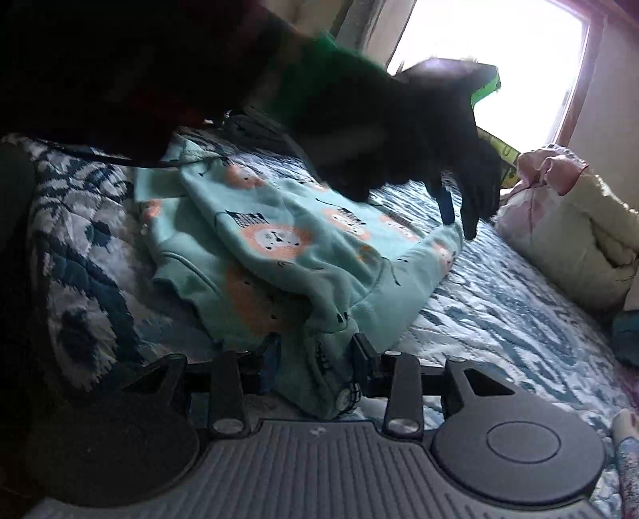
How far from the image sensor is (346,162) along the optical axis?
0.19 metres

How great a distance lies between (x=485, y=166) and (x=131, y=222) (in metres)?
0.29

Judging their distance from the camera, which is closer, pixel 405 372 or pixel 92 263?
pixel 405 372

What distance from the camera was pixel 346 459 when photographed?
4.9 cm

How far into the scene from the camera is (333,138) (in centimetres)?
17.6

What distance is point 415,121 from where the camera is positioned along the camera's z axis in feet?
0.56

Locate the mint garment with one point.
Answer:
(280, 256)

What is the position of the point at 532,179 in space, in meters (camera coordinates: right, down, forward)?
(0.724, -0.301, 0.769)

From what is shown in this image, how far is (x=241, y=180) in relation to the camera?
0.30 m

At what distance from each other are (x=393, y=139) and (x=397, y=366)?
15.1 centimetres

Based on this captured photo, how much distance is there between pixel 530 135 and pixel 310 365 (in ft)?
6.50

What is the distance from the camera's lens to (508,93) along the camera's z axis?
51.39 inches

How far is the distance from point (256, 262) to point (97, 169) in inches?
9.97

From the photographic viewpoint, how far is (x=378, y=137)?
177 millimetres

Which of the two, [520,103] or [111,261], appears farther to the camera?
[520,103]

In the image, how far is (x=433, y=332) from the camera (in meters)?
0.24

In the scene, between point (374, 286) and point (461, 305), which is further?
point (461, 305)

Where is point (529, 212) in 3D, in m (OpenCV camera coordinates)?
(0.674, -0.182, 0.752)
